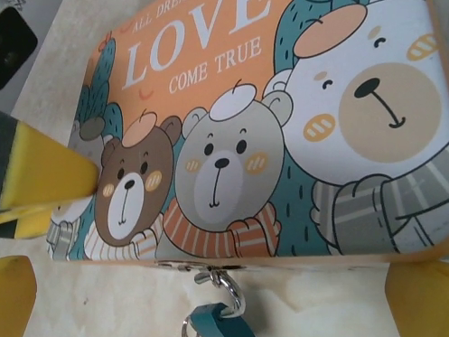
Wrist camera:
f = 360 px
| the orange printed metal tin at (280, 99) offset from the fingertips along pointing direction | 3.1cm |
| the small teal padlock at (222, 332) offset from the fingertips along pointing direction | 2.6cm |
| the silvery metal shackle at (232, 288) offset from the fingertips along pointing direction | 4.3cm |
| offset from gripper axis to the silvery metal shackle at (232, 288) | 1.0cm to the right, then 5.4cm down |
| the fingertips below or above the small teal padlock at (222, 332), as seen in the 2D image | above |
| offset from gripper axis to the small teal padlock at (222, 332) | 0.5cm to the right, then 6.0cm down |
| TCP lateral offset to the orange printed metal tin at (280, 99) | 2.1cm to the right |
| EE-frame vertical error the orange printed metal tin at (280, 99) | 3.7cm up |
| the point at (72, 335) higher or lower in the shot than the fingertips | lower |
